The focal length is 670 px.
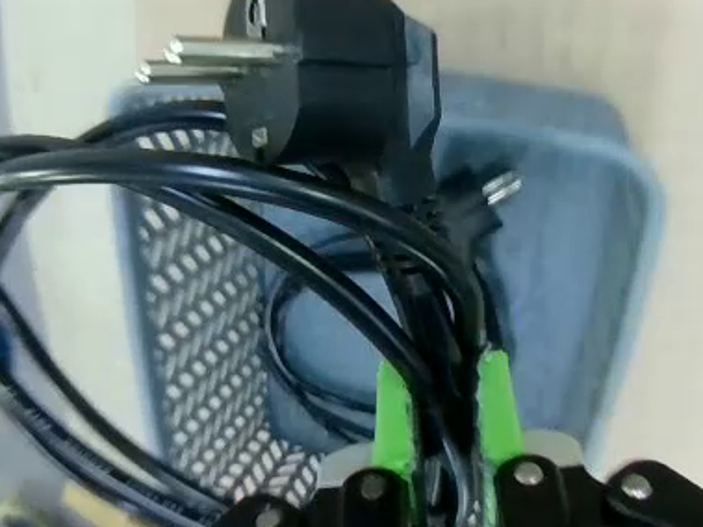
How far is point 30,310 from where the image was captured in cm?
205.7

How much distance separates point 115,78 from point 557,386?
141.5cm

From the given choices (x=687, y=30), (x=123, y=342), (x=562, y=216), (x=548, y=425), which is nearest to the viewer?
(x=687, y=30)

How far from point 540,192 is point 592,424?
0.134 meters

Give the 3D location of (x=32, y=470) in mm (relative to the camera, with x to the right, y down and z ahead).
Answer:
(-1342, 876, 2532)

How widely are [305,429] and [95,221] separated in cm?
145.2

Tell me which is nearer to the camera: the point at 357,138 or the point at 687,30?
the point at 357,138

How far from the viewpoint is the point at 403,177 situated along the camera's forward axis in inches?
4.93

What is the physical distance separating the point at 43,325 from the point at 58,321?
0.091 meters

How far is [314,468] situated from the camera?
47.1 cm

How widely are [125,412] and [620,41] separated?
2062mm

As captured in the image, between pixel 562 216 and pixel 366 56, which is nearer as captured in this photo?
pixel 366 56

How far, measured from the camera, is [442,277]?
131mm

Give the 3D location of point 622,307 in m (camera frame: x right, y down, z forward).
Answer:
(0.097, 0.016, 0.229)

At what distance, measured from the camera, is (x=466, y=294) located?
133 millimetres

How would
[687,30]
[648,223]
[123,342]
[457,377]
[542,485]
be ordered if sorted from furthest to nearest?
1. [123,342]
2. [687,30]
3. [648,223]
4. [457,377]
5. [542,485]

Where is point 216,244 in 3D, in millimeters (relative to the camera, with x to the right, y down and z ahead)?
(-76, -11, 371)

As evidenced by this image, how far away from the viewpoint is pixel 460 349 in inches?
5.54

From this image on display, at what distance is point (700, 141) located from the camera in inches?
11.92

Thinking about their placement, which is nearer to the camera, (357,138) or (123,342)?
(357,138)

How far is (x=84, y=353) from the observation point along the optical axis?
6.632 feet

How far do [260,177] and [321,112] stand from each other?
0.016m

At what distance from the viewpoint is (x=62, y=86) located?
1.583 meters
